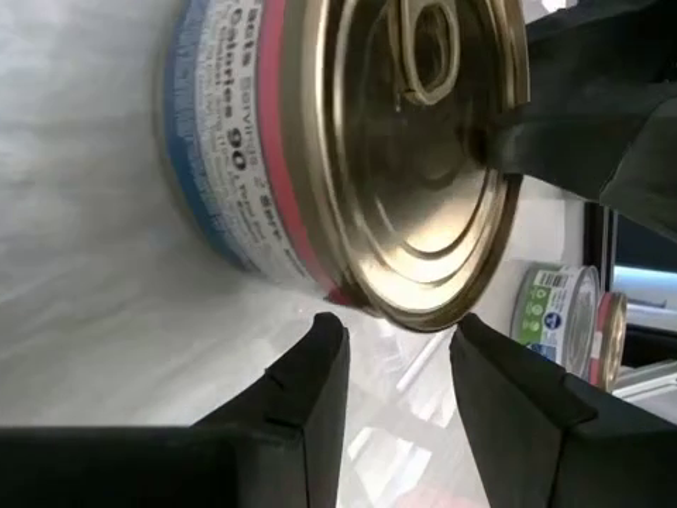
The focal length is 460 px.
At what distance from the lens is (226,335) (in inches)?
4.32

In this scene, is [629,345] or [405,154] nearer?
[405,154]

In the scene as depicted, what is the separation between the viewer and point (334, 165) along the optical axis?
71 millimetres

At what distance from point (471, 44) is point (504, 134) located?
2.3 centimetres

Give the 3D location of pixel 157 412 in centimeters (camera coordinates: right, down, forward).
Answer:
(-3.8, 3.4, 9.8)

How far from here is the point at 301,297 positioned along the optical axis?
5.08 inches

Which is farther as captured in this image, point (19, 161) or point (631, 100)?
point (631, 100)

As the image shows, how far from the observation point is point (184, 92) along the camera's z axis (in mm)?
84

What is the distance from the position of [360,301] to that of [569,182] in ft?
0.238

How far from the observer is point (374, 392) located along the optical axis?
0.541ft

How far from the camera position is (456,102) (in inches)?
4.03

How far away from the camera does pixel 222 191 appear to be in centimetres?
8.4

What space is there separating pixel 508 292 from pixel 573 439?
22.8 cm

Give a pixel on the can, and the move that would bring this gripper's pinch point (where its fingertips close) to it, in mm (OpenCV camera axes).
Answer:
(351, 155), offset (-12, -36, -33)

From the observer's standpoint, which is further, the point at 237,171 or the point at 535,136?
the point at 535,136

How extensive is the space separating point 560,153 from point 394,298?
0.062 meters

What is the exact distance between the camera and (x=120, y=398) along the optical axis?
0.298 ft

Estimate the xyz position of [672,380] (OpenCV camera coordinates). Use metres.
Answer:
(0.310, 0.117, 0.408)
